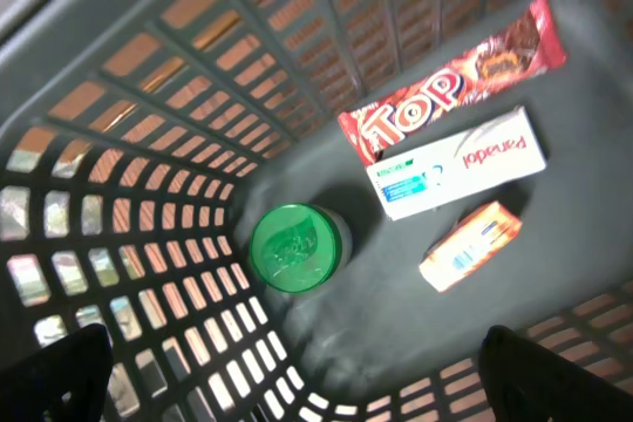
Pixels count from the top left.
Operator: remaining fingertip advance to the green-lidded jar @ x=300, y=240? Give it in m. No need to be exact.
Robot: ~0.17 m.
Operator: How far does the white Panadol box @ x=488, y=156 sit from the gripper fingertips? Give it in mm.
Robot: ~261 mm.
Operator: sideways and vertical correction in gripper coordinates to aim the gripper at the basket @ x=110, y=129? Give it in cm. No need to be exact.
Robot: Left 10 cm, then up 2 cm.
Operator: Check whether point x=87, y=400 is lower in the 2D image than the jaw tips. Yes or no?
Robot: Yes.
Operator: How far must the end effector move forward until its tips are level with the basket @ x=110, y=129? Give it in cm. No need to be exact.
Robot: ~14 cm.
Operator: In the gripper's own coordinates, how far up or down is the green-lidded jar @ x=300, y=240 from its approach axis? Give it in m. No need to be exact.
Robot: Down 0.07 m.
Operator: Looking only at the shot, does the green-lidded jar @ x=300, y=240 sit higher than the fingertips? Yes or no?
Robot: Yes.
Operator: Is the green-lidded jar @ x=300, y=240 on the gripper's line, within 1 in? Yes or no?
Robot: No.
